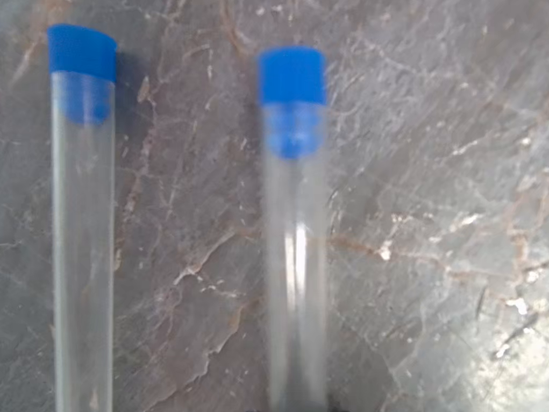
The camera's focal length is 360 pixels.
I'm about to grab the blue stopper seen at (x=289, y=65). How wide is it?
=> 1.6 cm
